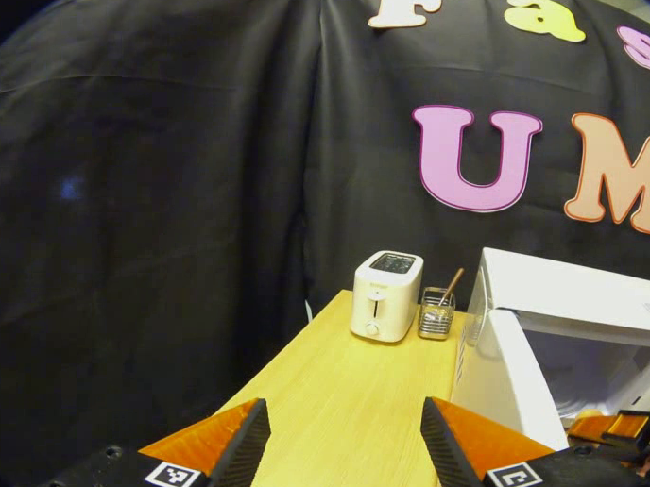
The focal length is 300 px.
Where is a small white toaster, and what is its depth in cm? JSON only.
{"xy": [386, 294], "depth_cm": 56.4}
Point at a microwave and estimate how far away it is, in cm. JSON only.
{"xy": [594, 321], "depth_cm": 26.7}
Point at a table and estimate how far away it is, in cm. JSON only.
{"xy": [349, 454], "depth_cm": 33.8}
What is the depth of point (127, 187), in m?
0.37
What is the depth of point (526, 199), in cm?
62.4
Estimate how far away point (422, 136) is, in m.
0.70
